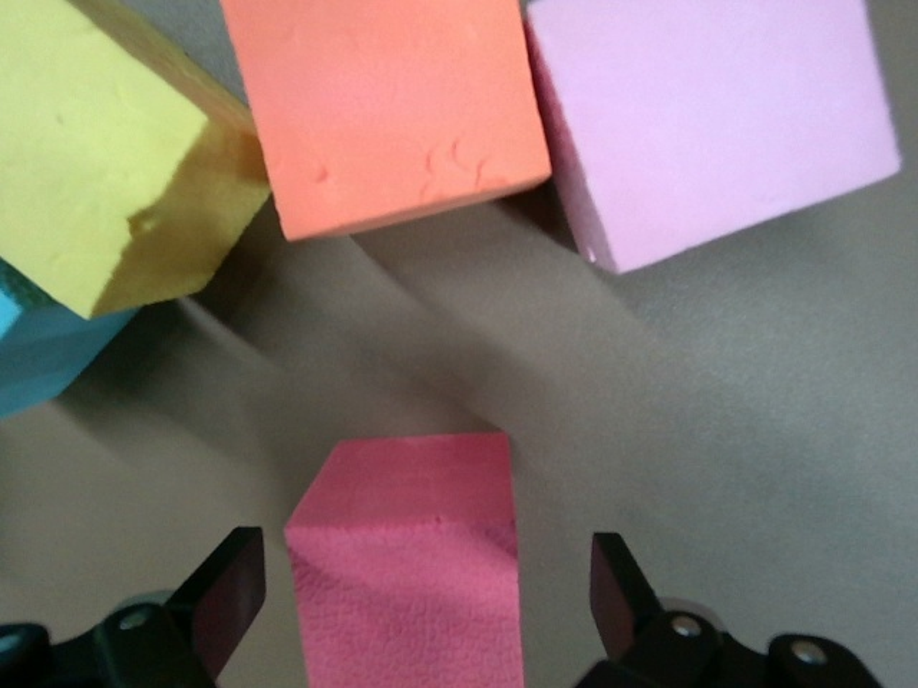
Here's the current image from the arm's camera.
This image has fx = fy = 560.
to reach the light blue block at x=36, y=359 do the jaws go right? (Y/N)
N
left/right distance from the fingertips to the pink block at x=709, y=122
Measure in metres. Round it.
It comes to 0.06 m right.
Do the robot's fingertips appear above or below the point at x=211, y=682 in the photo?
In the photo, the robot's fingertips are above the point at x=211, y=682.
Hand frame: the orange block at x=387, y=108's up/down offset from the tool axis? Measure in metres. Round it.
Should be 0.12 m up.
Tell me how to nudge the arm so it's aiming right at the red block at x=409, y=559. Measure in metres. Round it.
I'd say 0.00 m left and 0.01 m up.
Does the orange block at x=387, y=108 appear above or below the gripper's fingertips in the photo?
In the photo, the orange block at x=387, y=108 is above the gripper's fingertips.
